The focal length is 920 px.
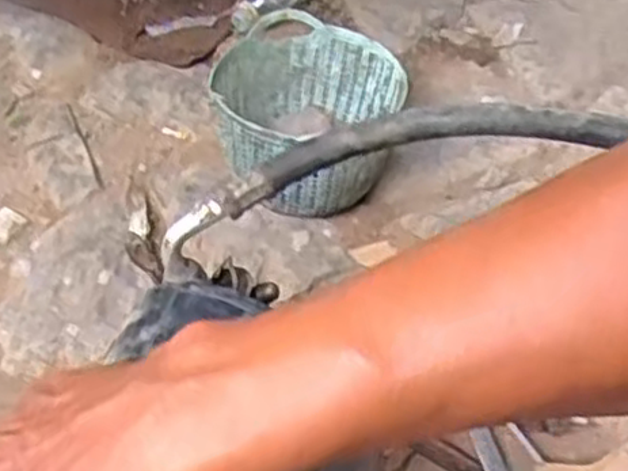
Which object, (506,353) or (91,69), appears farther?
(91,69)

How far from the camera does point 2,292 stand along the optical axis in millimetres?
899

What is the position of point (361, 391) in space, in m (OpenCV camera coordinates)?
(0.014, 0.044, 0.262)

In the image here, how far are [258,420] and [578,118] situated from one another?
0.396m

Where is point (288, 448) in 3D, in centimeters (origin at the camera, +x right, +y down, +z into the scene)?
(-0.7, 6.1, 26.3)

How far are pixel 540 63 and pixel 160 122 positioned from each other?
1.465 feet

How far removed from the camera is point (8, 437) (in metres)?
0.316

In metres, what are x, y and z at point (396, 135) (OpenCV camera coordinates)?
(0.055, -0.066, 0.607)

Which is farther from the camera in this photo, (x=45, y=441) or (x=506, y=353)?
(x=45, y=441)

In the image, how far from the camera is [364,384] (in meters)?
0.262

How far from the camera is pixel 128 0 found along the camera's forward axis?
1.116 meters

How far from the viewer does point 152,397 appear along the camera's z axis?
276mm

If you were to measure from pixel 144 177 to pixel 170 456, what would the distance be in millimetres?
736

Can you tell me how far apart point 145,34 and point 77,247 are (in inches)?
12.28

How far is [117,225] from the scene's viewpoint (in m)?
0.930

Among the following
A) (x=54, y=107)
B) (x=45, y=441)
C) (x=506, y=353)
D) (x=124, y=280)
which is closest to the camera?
(x=506, y=353)

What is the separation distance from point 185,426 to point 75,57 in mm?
883

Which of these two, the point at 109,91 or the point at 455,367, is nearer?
the point at 455,367

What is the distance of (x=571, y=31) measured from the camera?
3.645 feet

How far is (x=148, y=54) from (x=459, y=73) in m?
0.365

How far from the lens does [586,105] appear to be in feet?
3.473

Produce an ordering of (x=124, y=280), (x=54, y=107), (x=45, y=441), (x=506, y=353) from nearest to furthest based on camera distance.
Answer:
1. (x=506, y=353)
2. (x=45, y=441)
3. (x=124, y=280)
4. (x=54, y=107)

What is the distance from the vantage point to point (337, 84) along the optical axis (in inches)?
39.29
